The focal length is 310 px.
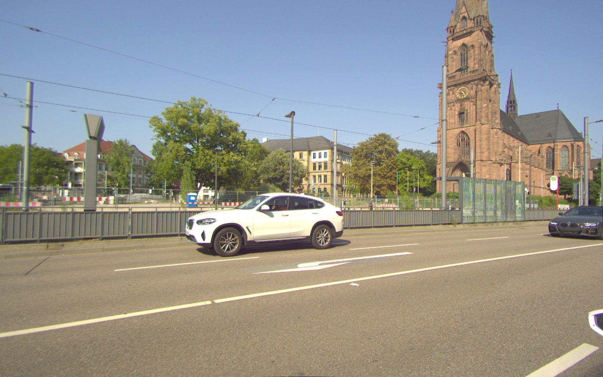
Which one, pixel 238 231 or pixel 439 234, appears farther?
pixel 439 234

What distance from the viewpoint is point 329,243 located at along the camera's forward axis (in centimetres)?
927

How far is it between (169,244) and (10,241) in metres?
3.82

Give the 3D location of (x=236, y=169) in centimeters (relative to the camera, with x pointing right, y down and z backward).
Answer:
(-1386, -424, -6382)

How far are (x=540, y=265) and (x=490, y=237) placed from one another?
553 centimetres

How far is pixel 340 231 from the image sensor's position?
9.60m

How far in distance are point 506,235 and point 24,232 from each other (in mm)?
16857

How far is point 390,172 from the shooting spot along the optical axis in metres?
78.6

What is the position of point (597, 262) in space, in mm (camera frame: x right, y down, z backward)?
(6970, 1639, -7348)

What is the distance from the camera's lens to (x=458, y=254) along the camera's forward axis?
7.92 meters

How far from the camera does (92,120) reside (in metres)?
9.18

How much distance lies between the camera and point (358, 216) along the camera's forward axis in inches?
557

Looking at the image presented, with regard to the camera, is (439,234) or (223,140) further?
(223,140)

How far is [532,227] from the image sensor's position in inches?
707

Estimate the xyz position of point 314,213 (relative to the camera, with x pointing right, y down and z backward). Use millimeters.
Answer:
(329, 635, -9162)

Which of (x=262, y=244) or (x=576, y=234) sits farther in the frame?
(x=576, y=234)

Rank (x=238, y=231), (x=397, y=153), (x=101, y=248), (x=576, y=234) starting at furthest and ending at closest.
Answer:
1. (x=397, y=153)
2. (x=576, y=234)
3. (x=101, y=248)
4. (x=238, y=231)

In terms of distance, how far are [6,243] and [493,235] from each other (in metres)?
16.6

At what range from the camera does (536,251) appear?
8592 millimetres

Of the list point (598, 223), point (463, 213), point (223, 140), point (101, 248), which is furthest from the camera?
point (223, 140)

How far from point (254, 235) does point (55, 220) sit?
5.59 metres

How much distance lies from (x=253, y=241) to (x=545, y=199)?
274 feet

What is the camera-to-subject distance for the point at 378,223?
50.0 feet
